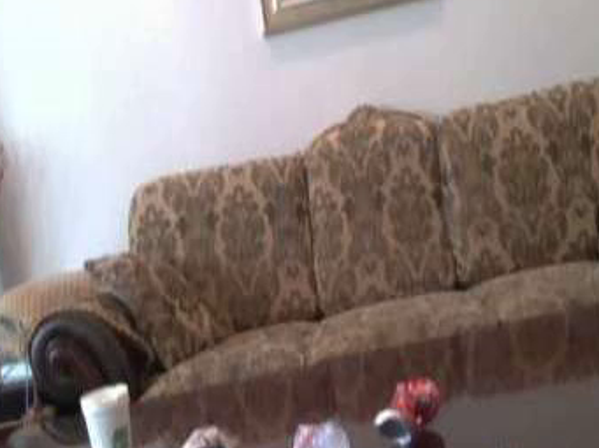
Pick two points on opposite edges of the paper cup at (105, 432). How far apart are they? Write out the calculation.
Physical size ~ 6.1 cm
Opposite edges: (88, 433), (130, 431)
Apparent size = sqrt((130 - 88)**2 + (433 - 431)**2) = 42 px
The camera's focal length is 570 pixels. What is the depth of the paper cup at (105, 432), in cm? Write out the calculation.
Depth = focal length * physical size / apparent size = 570 * 6.1 / 42 = 82.8 cm
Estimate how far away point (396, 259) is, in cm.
223.8
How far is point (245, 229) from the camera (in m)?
2.314
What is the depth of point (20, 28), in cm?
267.0
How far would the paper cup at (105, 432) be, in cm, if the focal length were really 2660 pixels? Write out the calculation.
Depth = focal length * physical size / apparent size = 2660 * 6.1 / 42 = 386.3 cm
